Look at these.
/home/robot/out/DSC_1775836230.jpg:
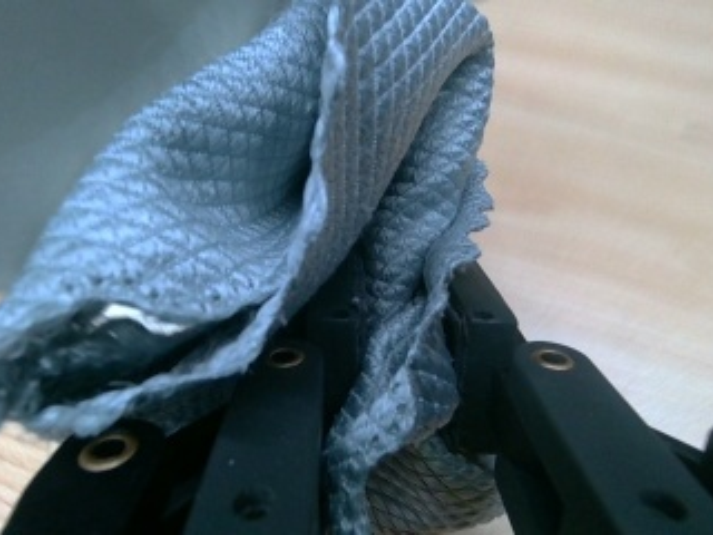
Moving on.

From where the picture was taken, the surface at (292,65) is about 8.0 cm away.
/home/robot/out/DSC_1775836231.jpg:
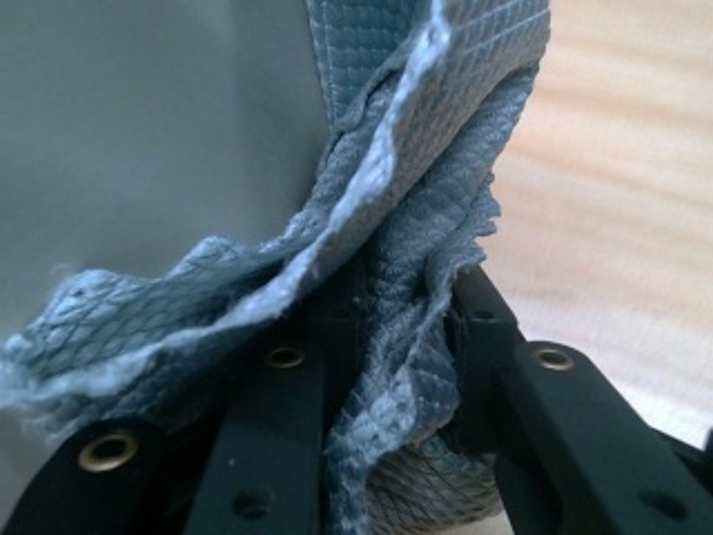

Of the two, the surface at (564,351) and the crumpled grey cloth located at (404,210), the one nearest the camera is the surface at (564,351).
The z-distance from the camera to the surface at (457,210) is 9.8 cm.
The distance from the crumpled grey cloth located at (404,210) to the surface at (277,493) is 6.1 cm.
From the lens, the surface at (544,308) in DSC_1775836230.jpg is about 16.2 cm away.
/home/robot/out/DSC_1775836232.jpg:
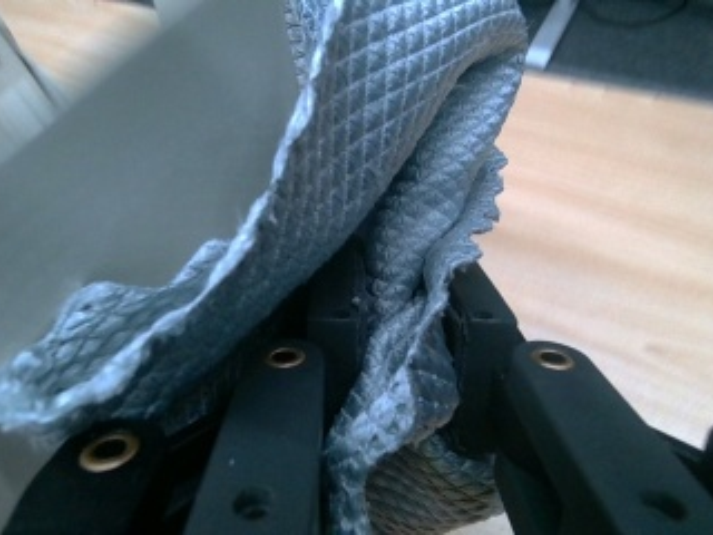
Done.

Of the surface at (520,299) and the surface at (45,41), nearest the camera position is the surface at (520,299).
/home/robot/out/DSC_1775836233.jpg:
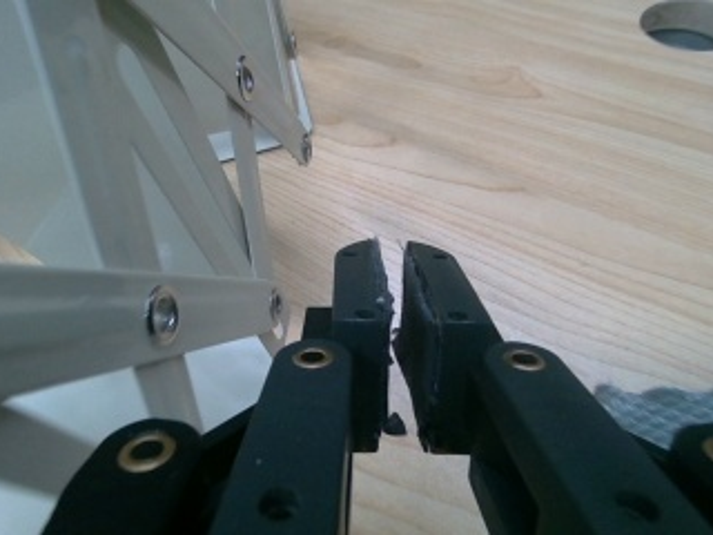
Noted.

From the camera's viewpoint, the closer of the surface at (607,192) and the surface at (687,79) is the surface at (607,192).
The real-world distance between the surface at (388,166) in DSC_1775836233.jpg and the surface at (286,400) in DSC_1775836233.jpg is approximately 17.6 cm.
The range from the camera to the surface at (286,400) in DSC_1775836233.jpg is 6.4 cm.
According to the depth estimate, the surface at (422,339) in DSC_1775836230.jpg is 8.1 cm from the camera.
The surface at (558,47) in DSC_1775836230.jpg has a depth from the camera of 23.7 cm.
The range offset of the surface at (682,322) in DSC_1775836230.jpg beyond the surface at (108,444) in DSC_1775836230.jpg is 9.6 cm.
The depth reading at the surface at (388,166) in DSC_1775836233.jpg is 22.6 cm.
